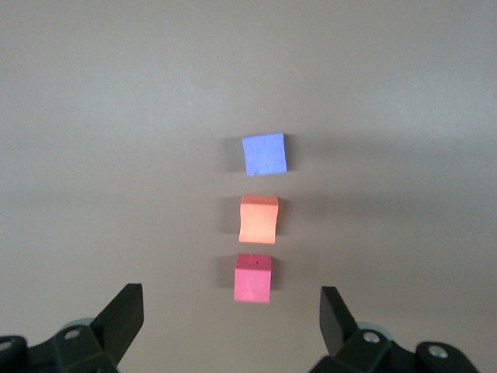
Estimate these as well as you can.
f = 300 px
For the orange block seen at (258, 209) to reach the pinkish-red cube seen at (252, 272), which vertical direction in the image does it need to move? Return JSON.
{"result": "down"}
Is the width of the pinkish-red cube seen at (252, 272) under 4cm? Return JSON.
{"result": false}
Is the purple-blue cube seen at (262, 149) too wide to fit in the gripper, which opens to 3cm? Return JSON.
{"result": true}
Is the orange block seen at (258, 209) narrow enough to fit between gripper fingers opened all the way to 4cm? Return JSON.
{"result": false}
